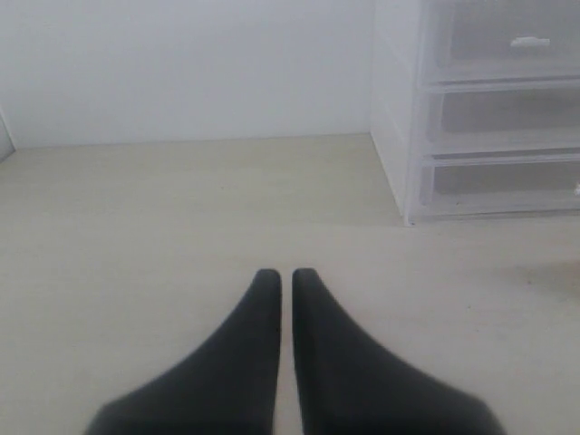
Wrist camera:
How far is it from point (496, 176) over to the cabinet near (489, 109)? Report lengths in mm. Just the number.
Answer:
74
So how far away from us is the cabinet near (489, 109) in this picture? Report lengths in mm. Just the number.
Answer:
424
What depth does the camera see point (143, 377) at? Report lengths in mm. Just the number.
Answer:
329
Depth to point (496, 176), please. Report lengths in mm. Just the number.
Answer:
459
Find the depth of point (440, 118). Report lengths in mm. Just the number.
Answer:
428
